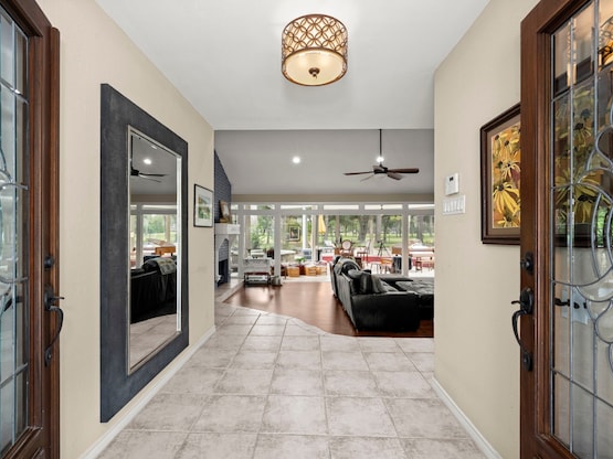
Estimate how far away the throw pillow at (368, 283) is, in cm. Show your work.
Opposite edges: (365, 270), (367, 293)
Real size ≈ 31.2 cm
Size in pixels = √((367 - 365)² + (293 - 270)²) = 23 px
Focal length ≈ 320 px
Distance = focal length × real size / size in pixels = 320 × 31.2 / 23 = 434.1 cm
